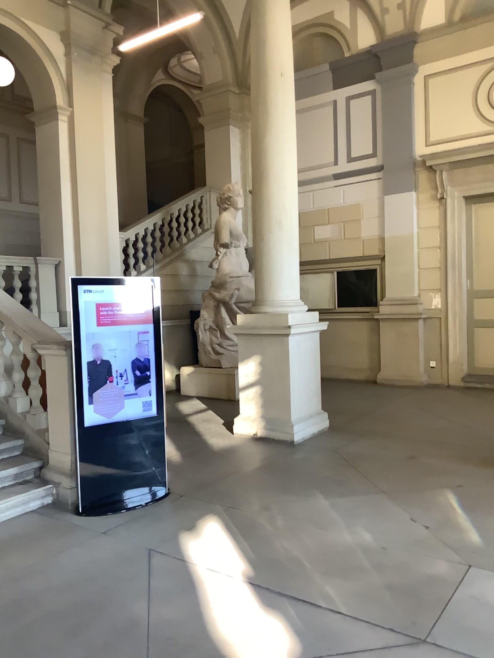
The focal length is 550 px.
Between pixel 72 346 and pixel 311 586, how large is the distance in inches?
102

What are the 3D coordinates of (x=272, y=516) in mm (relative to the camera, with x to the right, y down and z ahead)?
(193, 1406, 3932)

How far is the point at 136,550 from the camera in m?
3.47

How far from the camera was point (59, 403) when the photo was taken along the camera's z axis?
14.6ft

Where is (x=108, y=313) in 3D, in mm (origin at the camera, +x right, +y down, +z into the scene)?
(-1107, -66, 4379)

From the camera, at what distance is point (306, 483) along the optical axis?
4637 millimetres

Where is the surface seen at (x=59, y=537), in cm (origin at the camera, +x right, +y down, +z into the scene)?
(-127, 147, 371)

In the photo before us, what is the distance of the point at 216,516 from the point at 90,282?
2.05 meters

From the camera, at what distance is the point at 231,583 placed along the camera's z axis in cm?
303

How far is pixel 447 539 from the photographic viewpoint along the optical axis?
3.46 metres

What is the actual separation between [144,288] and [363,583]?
9.14 ft

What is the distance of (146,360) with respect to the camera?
4578 millimetres

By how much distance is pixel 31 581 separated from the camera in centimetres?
312

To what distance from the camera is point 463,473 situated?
185 inches

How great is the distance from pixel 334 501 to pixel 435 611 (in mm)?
1506

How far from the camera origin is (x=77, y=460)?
167 inches
